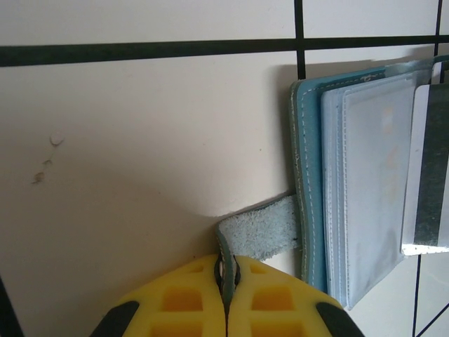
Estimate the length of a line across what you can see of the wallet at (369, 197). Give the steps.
True size ≈ 9.8 cm
Edge pixels: (369, 69), (369, 290)
Size in the image = 290 - 69 = 221 px
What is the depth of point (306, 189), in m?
0.097
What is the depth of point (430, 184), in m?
0.134
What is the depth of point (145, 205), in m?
0.077
